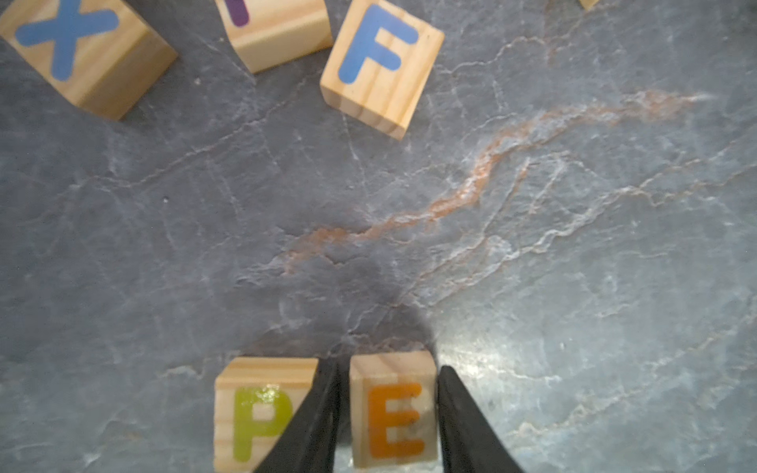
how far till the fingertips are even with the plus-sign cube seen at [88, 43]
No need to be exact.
3cm
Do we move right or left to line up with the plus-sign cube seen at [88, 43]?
Left
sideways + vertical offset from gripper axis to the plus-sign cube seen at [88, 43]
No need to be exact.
8cm left, 10cm up
